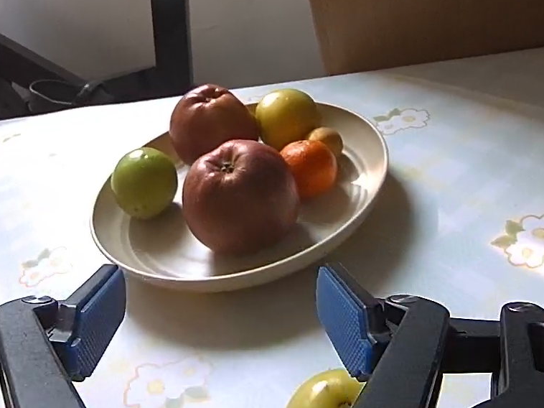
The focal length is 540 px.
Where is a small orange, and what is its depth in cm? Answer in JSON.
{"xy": [310, 167], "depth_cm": 32.1}
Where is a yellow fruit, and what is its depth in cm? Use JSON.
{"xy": [286, 117], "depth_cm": 36.5}
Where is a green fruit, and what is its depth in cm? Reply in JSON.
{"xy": [145, 182], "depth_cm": 34.2}
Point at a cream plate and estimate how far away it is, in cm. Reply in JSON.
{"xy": [360, 207], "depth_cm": 28.6}
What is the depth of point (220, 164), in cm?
29.5
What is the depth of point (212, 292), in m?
0.29
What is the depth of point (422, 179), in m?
0.33
